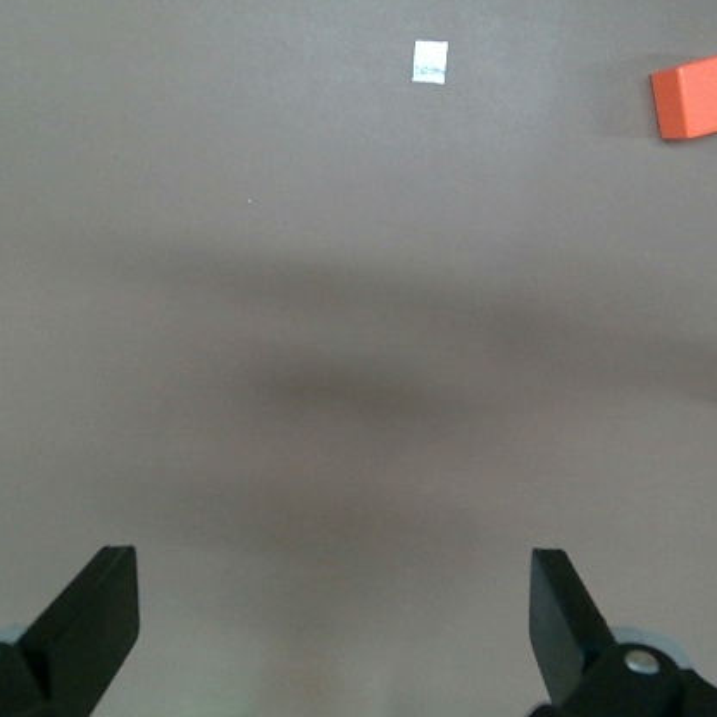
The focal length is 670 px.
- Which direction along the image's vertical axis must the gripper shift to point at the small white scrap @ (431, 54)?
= up
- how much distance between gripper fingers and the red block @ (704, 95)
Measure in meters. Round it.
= 0.42
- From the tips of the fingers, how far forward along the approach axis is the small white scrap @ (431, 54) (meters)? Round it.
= 0.35
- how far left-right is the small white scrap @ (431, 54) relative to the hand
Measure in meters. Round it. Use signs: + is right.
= 0.05
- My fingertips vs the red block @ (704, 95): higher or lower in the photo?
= lower
